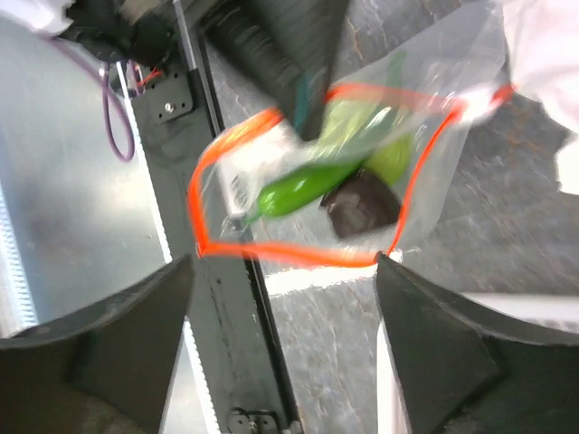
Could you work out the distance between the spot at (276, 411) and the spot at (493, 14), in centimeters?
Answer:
In the real scene, the spot at (276, 411) and the spot at (493, 14) are separated by 51.0 centimeters, point to point.
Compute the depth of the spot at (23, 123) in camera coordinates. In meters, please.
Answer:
Seen from the camera, the spot at (23, 123) lies at a depth of 0.594 meters.
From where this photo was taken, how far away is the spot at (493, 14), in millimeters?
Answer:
Looking through the camera, the spot at (493, 14) is about 323 millimeters away.
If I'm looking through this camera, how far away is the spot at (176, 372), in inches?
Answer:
The camera is separated from the spot at (176, 372) by 20.6 inches.
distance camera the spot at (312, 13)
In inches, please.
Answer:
From the viewpoint of this photo, the spot at (312, 13) is 5.3 inches away.
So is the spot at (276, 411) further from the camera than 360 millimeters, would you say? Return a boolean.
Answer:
true
